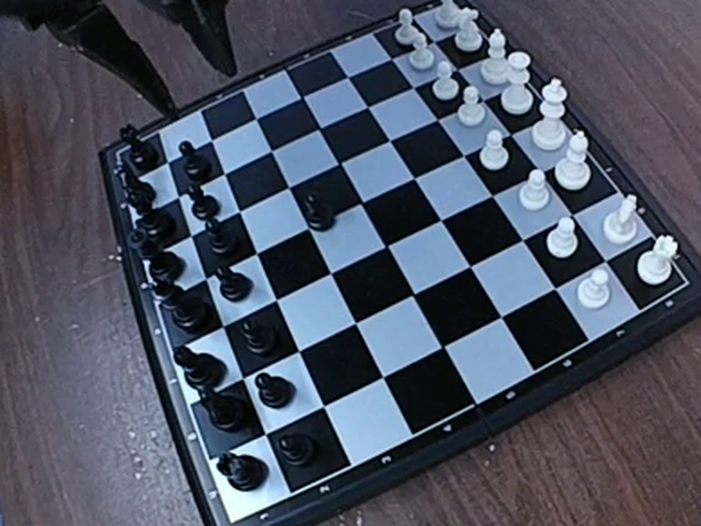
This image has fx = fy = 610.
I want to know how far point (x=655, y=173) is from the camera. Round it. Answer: 33 cm
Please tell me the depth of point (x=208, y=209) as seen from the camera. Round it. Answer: 35 cm
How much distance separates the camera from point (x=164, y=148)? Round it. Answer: 39 cm
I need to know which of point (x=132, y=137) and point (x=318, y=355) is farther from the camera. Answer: point (x=132, y=137)
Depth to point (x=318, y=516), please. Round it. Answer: 26 cm
